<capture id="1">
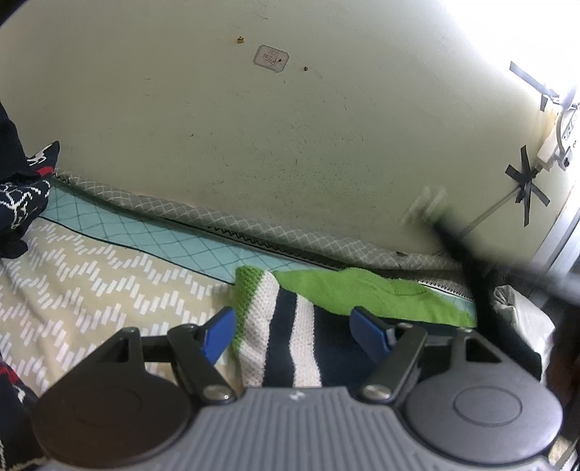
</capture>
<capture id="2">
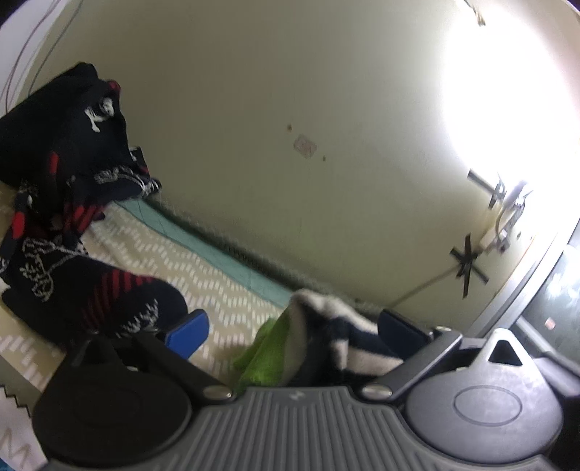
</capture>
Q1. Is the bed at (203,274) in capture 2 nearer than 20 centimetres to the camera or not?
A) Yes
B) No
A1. B)

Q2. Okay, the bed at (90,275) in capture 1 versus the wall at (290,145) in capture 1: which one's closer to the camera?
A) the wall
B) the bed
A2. B)

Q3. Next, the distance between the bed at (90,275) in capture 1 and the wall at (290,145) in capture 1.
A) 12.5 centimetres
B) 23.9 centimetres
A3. B)

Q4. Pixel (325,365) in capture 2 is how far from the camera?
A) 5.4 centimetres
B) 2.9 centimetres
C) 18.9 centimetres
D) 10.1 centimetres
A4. C)

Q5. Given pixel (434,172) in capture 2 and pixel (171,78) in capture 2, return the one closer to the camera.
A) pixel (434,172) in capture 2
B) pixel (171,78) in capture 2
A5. B)

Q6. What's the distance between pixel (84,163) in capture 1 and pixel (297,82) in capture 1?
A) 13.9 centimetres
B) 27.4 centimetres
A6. B)

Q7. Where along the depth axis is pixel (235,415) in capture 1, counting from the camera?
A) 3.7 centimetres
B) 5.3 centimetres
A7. B)

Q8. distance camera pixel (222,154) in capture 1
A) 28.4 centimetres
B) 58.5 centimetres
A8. A)

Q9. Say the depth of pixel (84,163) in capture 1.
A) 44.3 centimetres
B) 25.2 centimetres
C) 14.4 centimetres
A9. B)

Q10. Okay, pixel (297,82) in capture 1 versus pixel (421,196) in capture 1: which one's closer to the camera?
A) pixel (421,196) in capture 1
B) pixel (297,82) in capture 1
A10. B)

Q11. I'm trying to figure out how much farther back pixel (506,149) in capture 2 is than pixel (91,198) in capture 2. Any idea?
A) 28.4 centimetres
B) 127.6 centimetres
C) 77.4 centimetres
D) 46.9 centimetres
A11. A)

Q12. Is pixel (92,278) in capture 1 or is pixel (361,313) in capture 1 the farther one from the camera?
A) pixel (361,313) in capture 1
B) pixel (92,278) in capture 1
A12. B)

